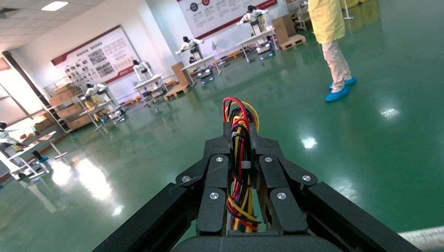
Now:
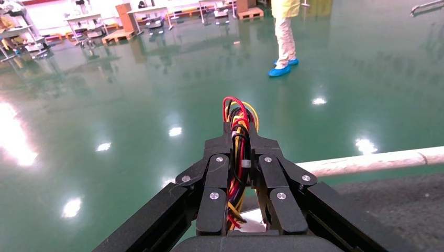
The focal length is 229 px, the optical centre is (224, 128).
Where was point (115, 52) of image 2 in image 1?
[175, 105]
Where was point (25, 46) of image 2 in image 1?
[109, 115]
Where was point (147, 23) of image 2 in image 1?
[199, 74]
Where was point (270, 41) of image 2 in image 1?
[318, 62]
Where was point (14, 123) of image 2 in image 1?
[107, 183]
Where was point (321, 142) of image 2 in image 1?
[405, 165]
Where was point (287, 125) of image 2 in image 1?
[358, 150]
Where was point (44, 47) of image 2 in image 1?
[121, 113]
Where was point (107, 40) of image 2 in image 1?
[167, 97]
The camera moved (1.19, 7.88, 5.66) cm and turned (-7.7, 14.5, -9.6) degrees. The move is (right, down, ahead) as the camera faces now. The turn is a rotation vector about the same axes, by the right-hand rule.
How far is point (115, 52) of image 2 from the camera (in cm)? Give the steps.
Match in image 1: (175, 105)
Lens distortion: small
Corrected for the turn = (175, 105) rotated by (7.7, -14.5, 9.6) degrees = (115, 55)
Shift in y = 55 − 52 = 3 px, too small to triangulate
Estimated depth ≈ 518.1 cm
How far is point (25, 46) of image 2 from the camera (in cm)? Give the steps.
Match in image 1: (109, 115)
Lens distortion: small
Corrected for the turn = (109, 115) rotated by (7.7, -14.5, 9.6) degrees = (27, 49)
Shift in y = 49 − 46 = 3 px, too small to triangulate
Estimated depth ≈ 629.3 cm
